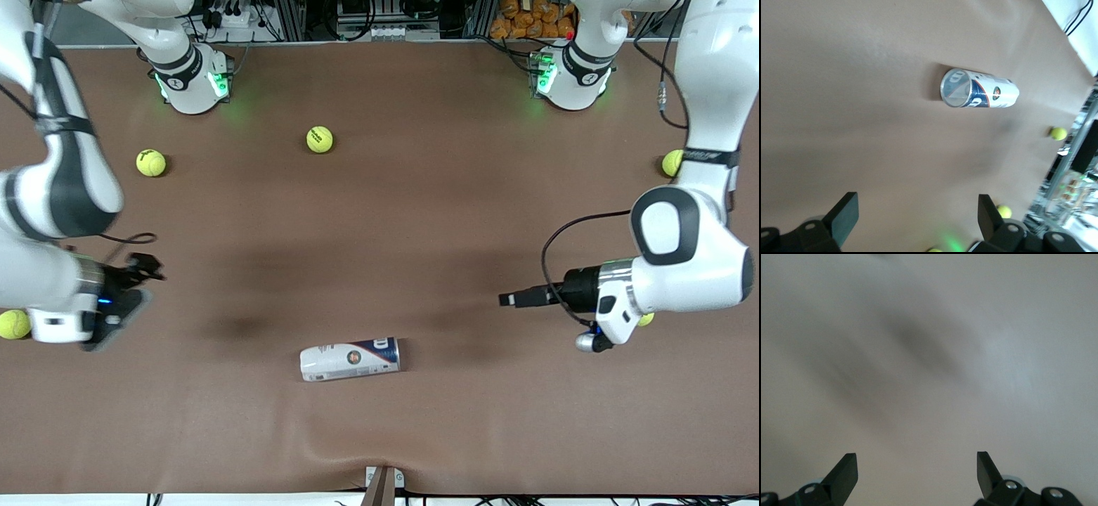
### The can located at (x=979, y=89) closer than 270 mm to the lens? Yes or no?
No

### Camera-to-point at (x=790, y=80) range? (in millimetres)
254

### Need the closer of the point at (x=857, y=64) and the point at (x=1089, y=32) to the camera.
point at (x=857, y=64)

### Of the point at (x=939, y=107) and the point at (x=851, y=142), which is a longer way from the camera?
point at (x=939, y=107)

